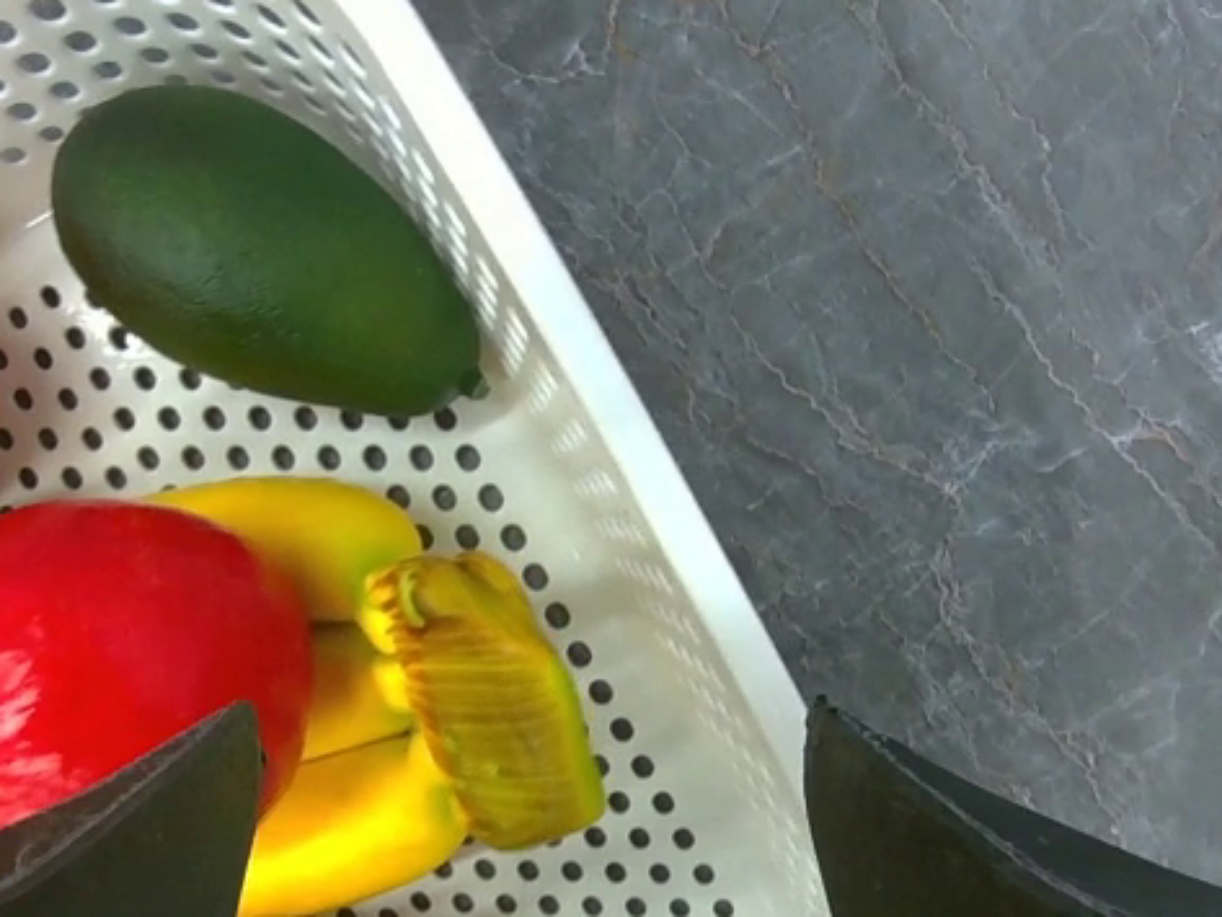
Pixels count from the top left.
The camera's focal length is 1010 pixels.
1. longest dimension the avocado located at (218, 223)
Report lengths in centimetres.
Approximately 9.6 cm
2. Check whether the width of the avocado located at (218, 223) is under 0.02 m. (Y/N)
N
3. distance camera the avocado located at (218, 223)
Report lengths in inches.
Approximately 7.9 in
